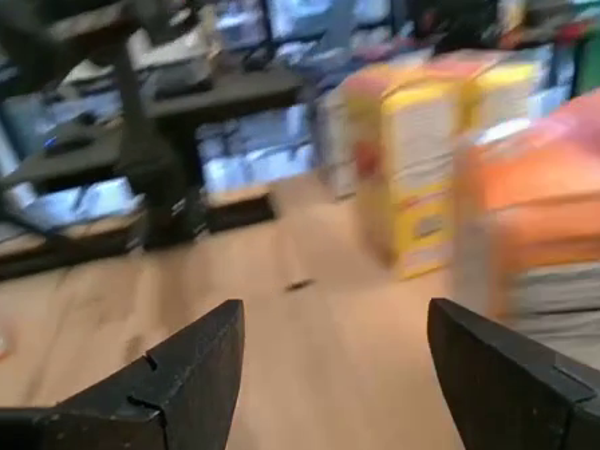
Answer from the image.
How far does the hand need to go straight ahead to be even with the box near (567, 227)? The box near (567, 227): 20 millimetres.
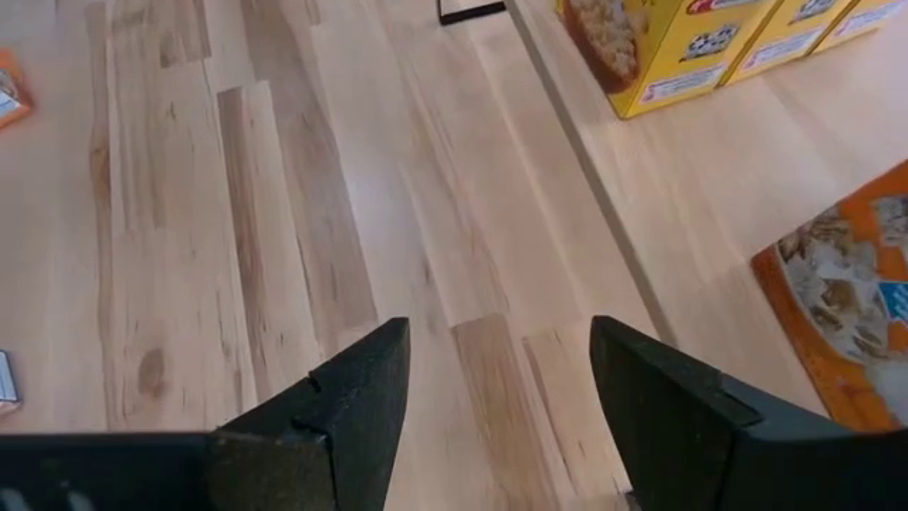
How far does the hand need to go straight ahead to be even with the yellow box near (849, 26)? The yellow box near (849, 26): 122 millimetres.
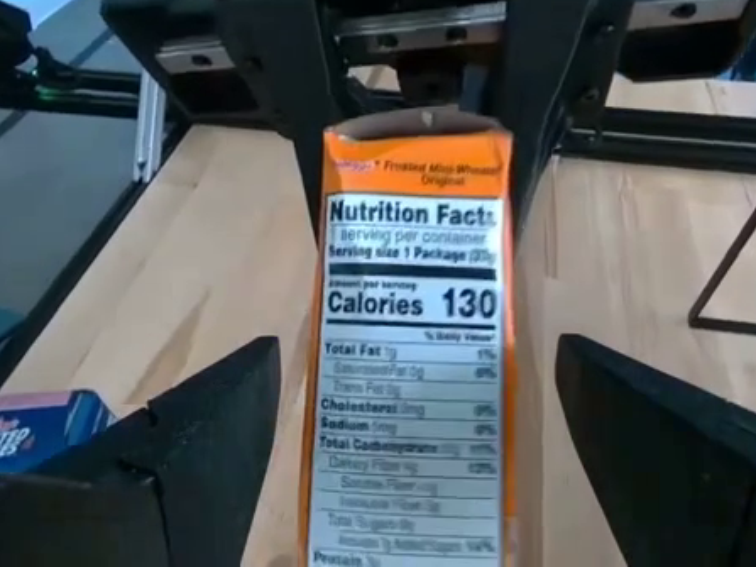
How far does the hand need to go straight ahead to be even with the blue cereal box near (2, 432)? The blue cereal box near (2, 432): 116 millimetres.
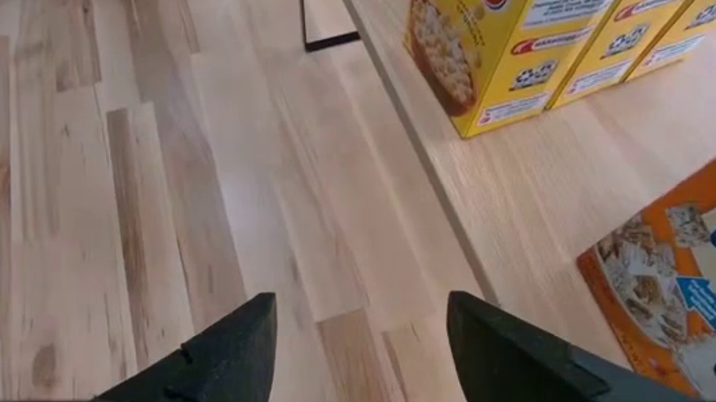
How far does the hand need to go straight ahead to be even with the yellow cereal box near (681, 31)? The yellow cereal box near (681, 31): 128 millimetres.
